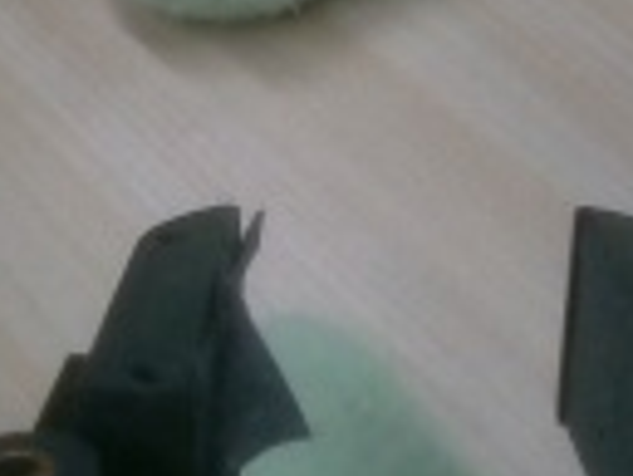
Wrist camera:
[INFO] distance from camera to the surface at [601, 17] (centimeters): 19.7
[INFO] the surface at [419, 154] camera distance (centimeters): 18.5
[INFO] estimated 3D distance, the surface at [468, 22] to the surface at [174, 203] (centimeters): 6.5
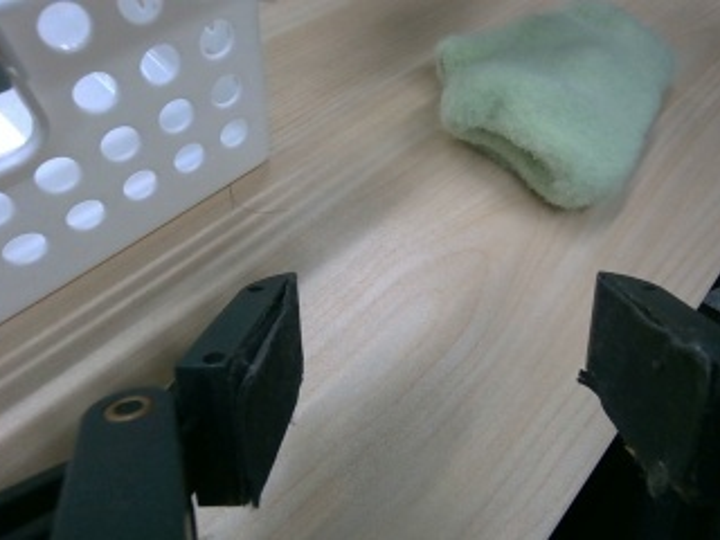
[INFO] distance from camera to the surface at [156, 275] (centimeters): 14.5
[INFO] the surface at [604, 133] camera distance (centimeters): 15.5
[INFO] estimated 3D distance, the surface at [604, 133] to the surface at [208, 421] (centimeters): 14.9
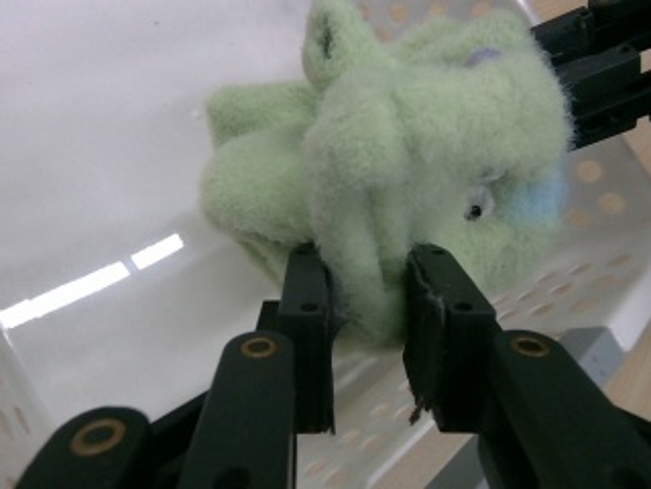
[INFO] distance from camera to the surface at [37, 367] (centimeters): 13.9
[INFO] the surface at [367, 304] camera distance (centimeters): 9.2
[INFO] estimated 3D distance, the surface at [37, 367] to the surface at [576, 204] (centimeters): 20.4
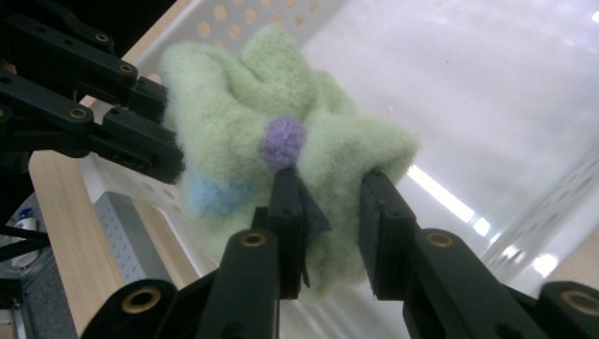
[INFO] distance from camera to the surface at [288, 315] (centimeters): 17.7
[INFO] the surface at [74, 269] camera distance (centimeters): 25.6
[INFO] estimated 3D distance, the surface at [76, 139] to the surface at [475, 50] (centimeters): 22.2
